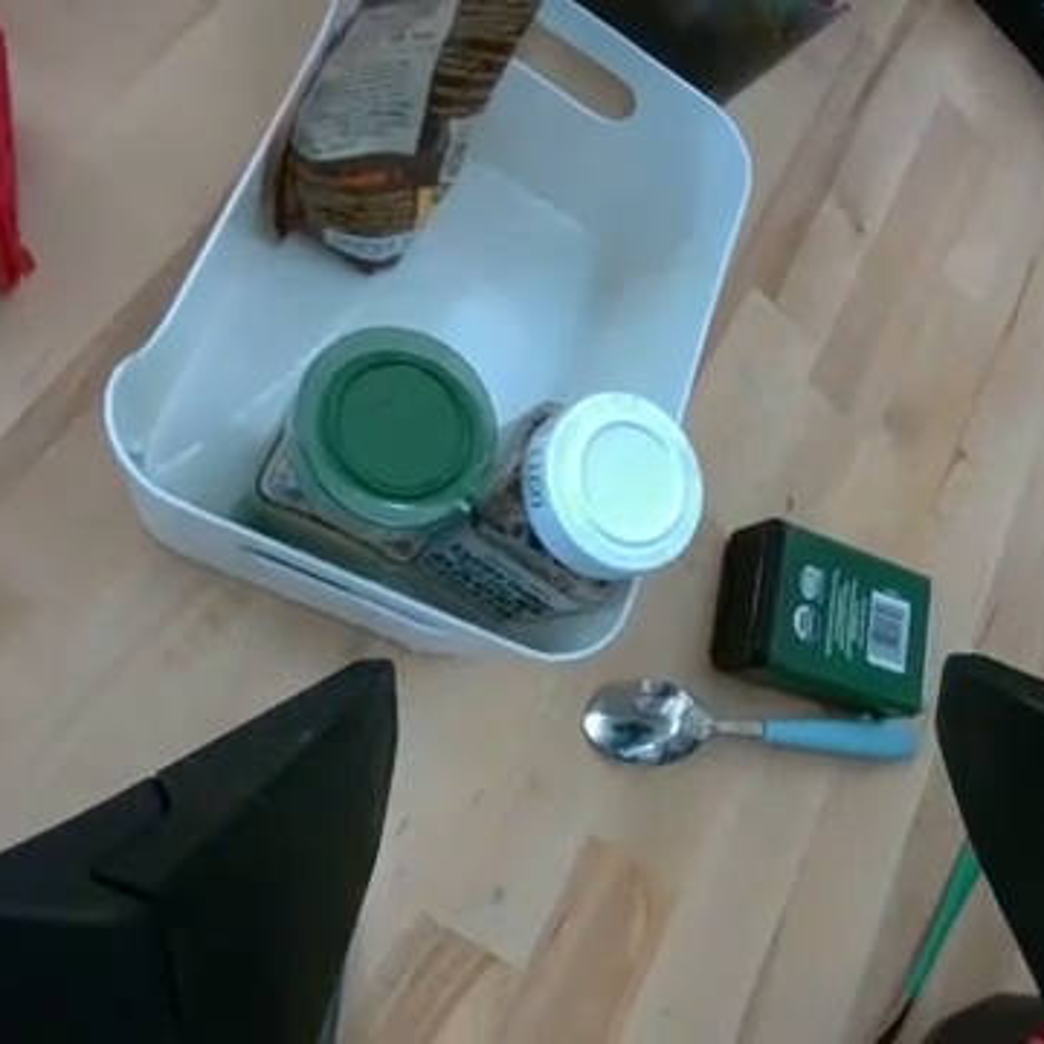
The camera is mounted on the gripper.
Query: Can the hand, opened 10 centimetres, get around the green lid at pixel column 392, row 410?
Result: yes
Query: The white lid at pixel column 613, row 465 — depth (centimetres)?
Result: 22.3
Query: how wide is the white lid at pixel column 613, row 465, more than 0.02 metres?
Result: yes
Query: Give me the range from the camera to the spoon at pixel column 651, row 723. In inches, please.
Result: 13.1
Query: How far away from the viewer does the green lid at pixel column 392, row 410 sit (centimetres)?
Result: 20.0
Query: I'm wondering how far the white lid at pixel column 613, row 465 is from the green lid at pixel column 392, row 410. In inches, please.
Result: 2.1
